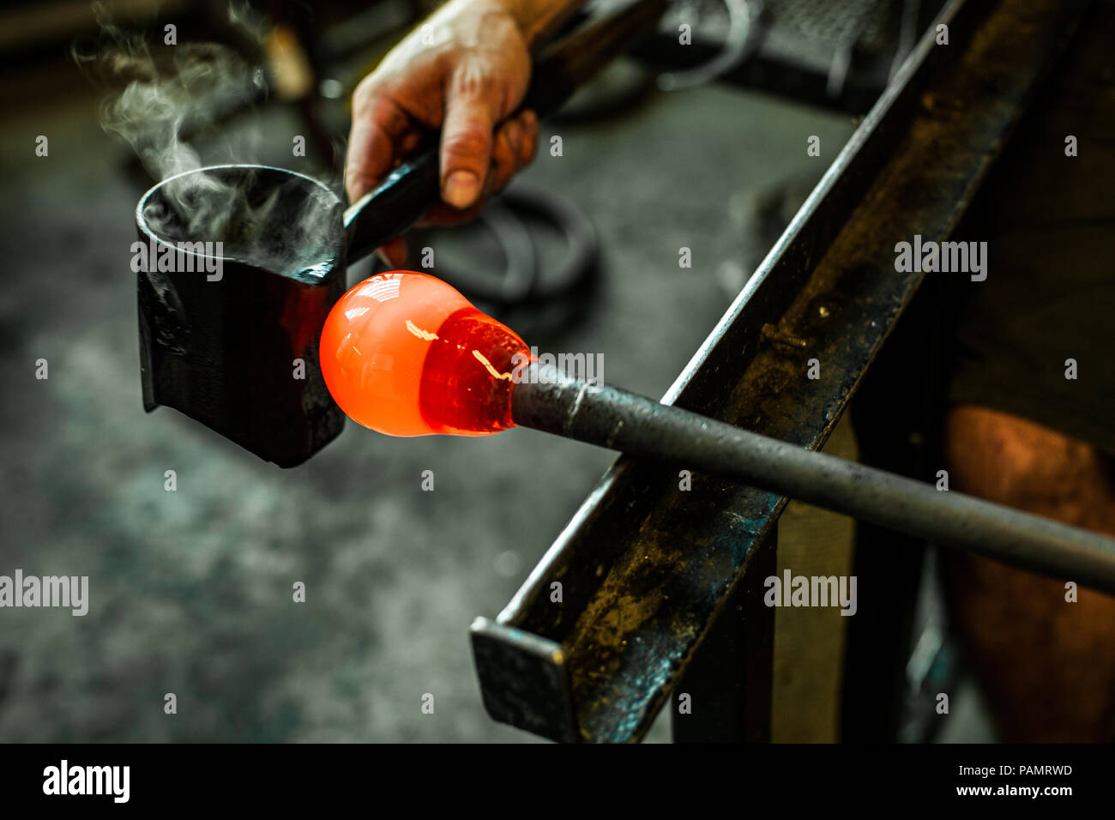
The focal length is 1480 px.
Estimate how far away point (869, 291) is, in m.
0.685
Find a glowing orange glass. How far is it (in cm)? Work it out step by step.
Location: (418, 359)
Edges: (324, 323), (509, 390)
Span in pixels = sqrt((509 - 324)^2 + (390 - 323)^2) = 197 px
Physical span ≈ 8.0 cm
Depth = focal length * physical span / span in pixels = 1480 * 8.0 / 197 = 60.1 cm
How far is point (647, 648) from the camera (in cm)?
56.0
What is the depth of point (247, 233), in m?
0.679
